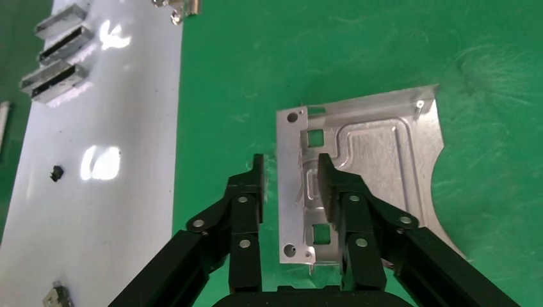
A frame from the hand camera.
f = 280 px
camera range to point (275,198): 210 mm
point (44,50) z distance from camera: 558 mm
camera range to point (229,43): 269 mm
